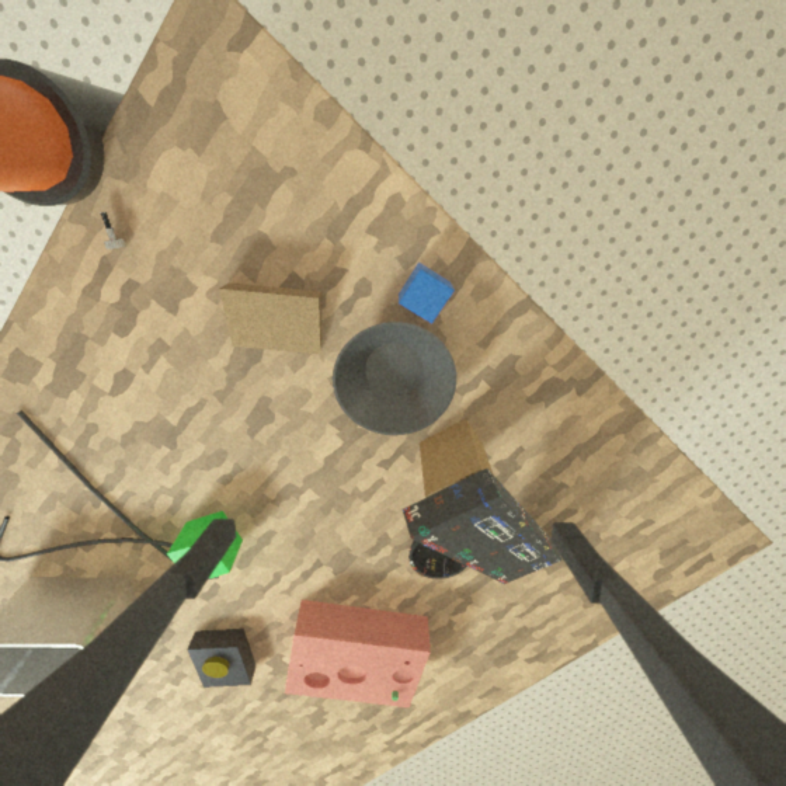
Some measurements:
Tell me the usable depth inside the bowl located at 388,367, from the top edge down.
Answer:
2.7 cm
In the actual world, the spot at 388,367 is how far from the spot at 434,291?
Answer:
8.9 cm
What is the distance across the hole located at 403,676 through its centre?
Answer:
2.8 cm
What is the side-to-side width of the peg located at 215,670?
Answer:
3.2 cm
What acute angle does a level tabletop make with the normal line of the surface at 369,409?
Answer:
43°
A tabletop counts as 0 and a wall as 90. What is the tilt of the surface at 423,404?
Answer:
47°
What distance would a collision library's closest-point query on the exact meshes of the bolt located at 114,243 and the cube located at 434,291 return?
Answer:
22.1 cm
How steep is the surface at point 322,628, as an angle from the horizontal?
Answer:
90°
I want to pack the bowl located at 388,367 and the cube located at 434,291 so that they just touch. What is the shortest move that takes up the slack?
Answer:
0.7 cm
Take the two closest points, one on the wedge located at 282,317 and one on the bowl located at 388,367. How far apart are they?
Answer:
2.9 cm
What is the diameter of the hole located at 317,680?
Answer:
3.2 cm
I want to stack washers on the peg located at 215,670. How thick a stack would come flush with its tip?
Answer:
0.7 cm
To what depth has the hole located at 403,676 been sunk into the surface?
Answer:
0.4 cm
